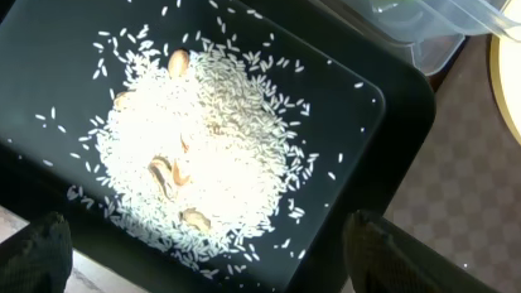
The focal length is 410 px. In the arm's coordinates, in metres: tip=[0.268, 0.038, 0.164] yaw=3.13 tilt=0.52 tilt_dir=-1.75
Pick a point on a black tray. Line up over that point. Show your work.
Black tray: at (4, 66)
Going straight down, the gripper lands at: (177, 156)
Gap right in the image ≈ -0.112 m
Gap up in the image ≈ 0.056 m
Image right, in the arm's axes = (cos(yaw), sin(yaw)) = (cos(3.13), sin(3.13)) = (-1.000, 0.012)
Image up, in the arm's axes = (-sin(yaw), cos(yaw)) = (-0.012, -1.000)
Move = gap right × image right + gap up × image up = -0.112 × (-1.000, 0.012) + 0.056 × (-0.012, -1.000) = (0.111, -0.057) m
Goal = tip + move = (0.268, 0.038) + (0.111, -0.057) = (0.379, -0.019) m
Distance to move = √(0.111² + (-0.057)²) = 0.125 m
Lined up before moving (within 0.02 m)? 0.125 ≥ 0.02, so no
